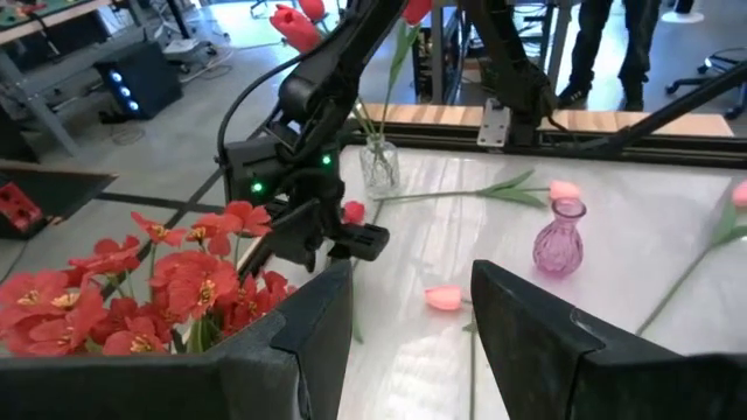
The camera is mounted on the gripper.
Looking at the gripper, is the red tulip at column 288, row 21 off to its left or its right? -> I'm going with left.
The purple vase at column 558, row 245 within 300 mm of the fingers' ends? (Y/N) -> N.
fingertips to the red tulip at column 288, row 21, forward component along the gripper's pointing direction only (mm)? -> 398 mm more.
Report the red tulip at column 288, row 21's offset above or below the gripper's aim line in the gripper frame. (Unit: mm) -> The red tulip at column 288, row 21 is 117 mm up.
